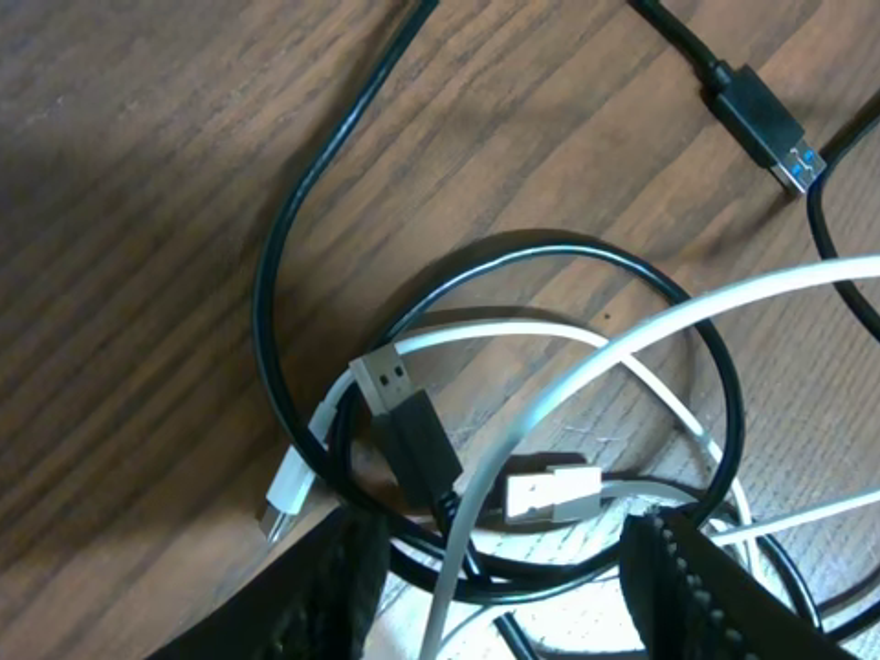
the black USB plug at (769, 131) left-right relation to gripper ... right
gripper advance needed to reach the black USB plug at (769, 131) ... 11 cm
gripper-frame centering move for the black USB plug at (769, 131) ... right by 8 cm, then up by 5 cm
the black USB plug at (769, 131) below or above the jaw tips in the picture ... above
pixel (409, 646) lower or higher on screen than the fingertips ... lower
